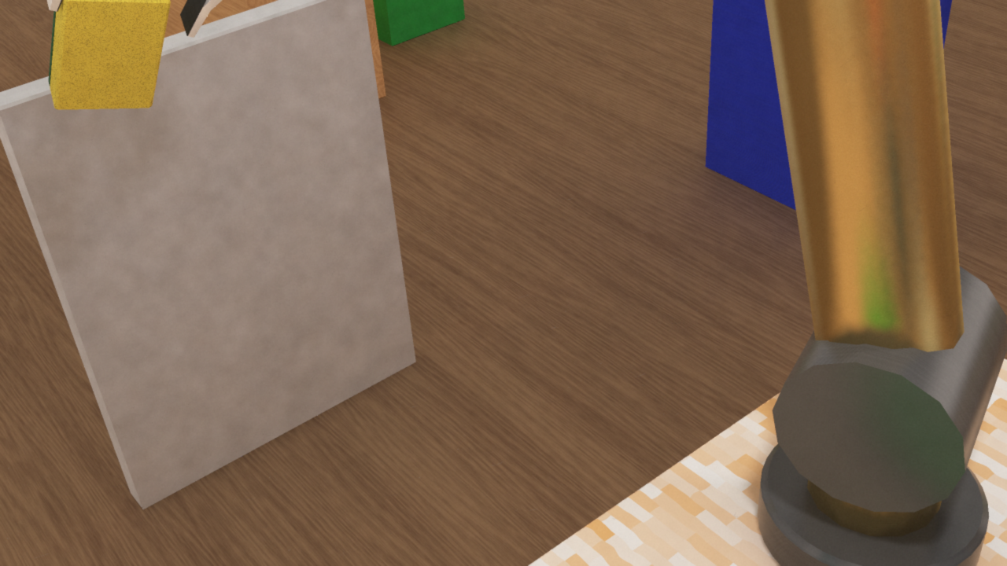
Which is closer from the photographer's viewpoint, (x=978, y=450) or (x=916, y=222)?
(x=916, y=222)

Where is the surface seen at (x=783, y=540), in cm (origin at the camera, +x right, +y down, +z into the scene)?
(16.3, 15.0, 66.0)

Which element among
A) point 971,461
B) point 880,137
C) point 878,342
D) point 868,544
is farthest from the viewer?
point 971,461

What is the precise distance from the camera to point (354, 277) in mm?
2039

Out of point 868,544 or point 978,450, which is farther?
point 978,450

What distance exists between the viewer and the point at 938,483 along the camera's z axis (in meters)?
0.58

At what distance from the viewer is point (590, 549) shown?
2.286ft

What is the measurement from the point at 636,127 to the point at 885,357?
244.5cm

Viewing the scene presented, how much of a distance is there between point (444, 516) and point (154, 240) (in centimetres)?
65.6

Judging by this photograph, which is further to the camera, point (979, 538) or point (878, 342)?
point (979, 538)

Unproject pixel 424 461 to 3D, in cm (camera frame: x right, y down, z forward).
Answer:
(-14.1, 31.8, 201.8)

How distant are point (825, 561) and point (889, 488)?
6.6cm

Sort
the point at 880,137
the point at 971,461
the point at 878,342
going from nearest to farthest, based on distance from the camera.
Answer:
the point at 880,137 → the point at 878,342 → the point at 971,461

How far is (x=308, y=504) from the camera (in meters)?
1.95

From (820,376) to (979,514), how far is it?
6.26 inches

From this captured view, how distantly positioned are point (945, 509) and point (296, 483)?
4.887 feet

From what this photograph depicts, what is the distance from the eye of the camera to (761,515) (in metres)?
0.69

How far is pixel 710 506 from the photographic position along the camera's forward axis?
28.28 inches

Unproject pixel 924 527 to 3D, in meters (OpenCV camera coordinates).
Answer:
(0.241, 0.140, 0.649)

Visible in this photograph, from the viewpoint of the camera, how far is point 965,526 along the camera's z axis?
0.65 m

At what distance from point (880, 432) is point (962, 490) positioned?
0.417 feet

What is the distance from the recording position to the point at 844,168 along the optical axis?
1.733 ft

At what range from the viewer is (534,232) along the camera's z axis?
2.59 metres
